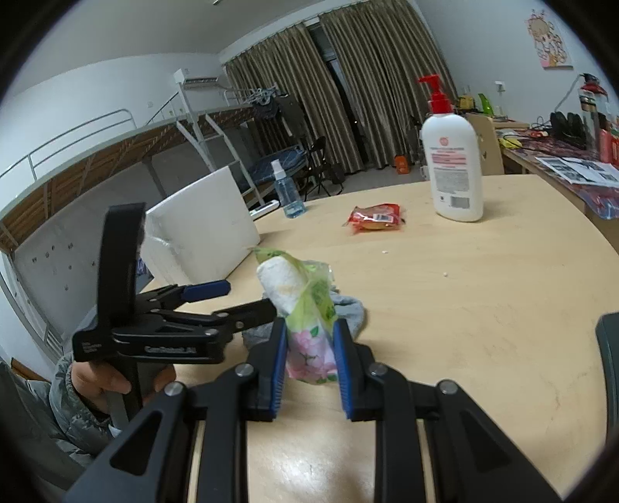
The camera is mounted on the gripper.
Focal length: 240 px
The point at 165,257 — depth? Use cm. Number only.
31.5

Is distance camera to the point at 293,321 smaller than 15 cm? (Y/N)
Y

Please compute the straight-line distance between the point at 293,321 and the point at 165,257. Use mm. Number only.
297

